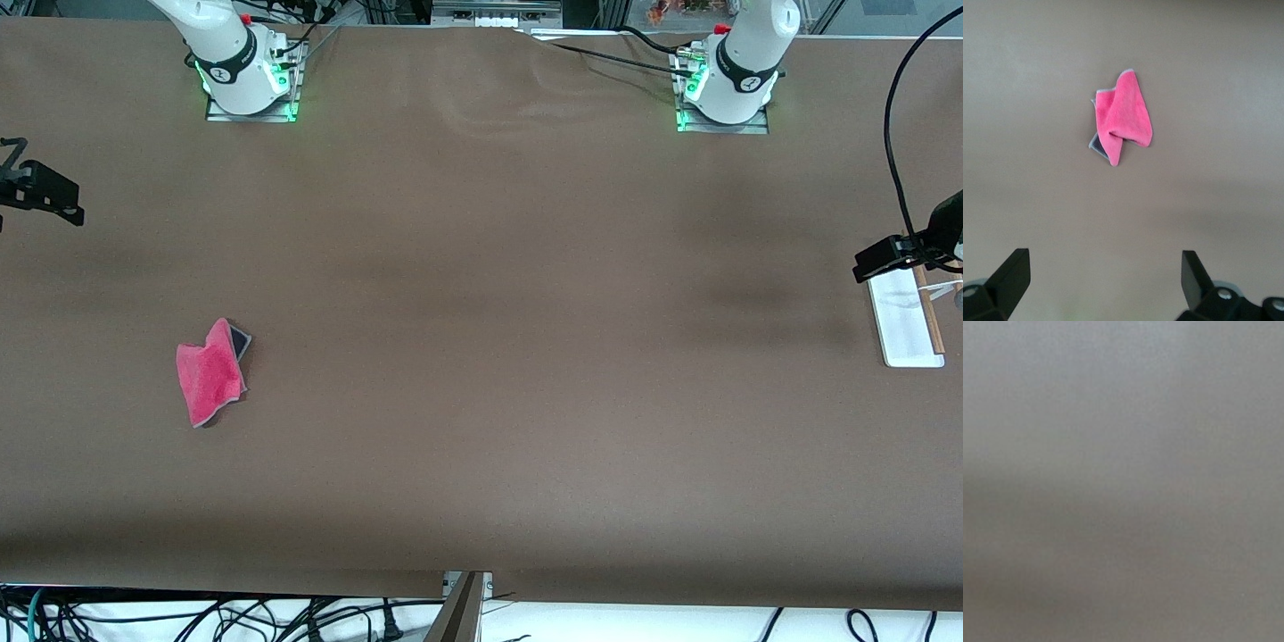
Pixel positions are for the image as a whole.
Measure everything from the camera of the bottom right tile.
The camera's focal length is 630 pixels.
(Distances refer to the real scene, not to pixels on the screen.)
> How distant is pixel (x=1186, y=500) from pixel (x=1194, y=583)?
~0.072 metres
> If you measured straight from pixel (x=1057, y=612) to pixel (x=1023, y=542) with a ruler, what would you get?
Just about 0.068 metres.
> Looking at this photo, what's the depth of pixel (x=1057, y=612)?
Approximately 0.533 metres.
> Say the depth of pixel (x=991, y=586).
0.521 metres, roughly.
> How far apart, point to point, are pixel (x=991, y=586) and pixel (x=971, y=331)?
Around 0.212 metres.
